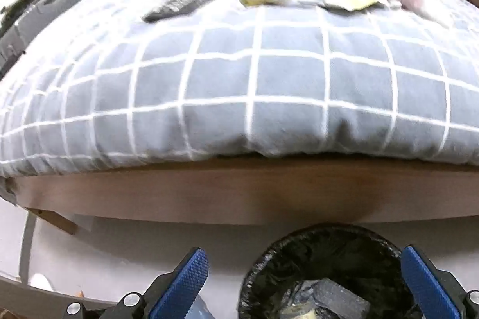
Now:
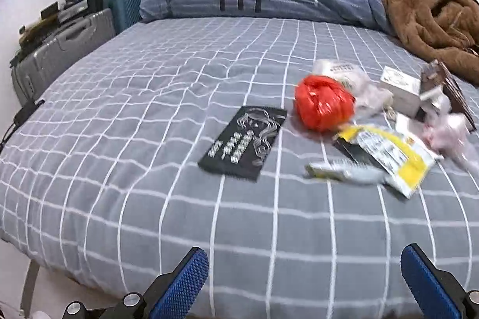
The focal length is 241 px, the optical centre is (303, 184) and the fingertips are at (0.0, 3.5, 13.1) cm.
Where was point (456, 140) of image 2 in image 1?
out of view
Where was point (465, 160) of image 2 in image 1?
[428, 12]
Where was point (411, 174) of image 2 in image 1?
[356, 0]
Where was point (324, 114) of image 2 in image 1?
out of view
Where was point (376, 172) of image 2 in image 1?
out of view
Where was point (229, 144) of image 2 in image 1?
[174, 3]
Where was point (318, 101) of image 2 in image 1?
out of view
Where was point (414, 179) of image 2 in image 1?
[360, 2]
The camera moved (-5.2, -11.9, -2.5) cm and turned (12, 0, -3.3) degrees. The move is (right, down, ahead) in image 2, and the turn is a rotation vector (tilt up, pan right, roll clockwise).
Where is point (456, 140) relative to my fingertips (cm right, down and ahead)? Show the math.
In image 1: out of view, so can't triangulate
Depth by eye ≈ 25.6 cm
Right of the camera ≈ 19.3 cm
Down from the camera ≈ -5.6 cm
Offset = (right, down, depth) − fingertips = (19.3, -5.6, 25.6) − (0.0, 3.5, 13.1) = (19.3, -9.1, 12.5) cm
Would the fingertips close on that exact spot? no
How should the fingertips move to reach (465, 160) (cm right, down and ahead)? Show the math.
In image 1: (428, 12)
Lens distortion: too large to triangulate
Depth by eye ≈ 26.2 cm
Right of the camera ≈ 21.2 cm
Down from the camera ≈ -3.2 cm
Offset = (right, down, depth) − fingertips = (21.2, -3.2, 26.2) − (0.0, 3.5, 13.1) = (21.2, -6.7, 13.1) cm
Would the fingertips close on that exact spot? no
